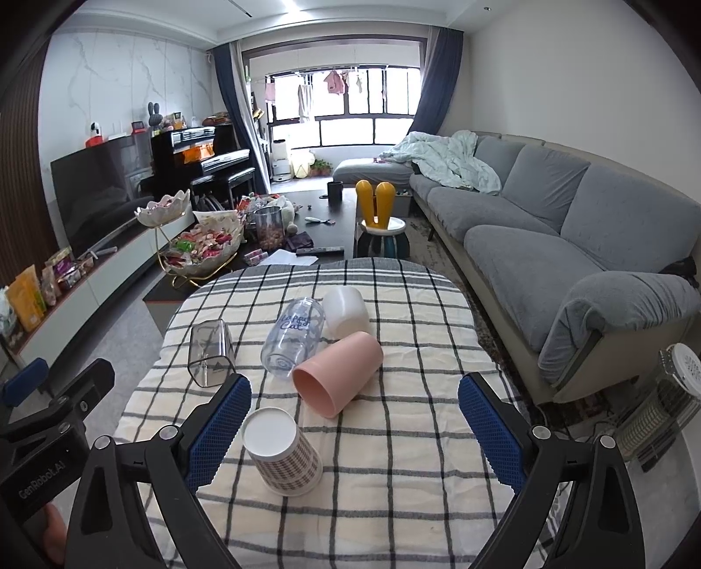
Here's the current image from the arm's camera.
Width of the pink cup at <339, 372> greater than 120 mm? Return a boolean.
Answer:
False
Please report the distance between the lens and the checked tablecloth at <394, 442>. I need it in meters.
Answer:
Around 0.29 m.
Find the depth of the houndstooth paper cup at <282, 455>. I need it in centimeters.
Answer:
That's 20 cm.
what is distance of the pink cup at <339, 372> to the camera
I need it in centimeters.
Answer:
It's about 31 cm away.
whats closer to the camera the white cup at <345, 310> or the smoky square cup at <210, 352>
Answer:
The smoky square cup.
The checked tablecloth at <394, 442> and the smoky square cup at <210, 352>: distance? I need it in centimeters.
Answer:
Close to 27 cm.
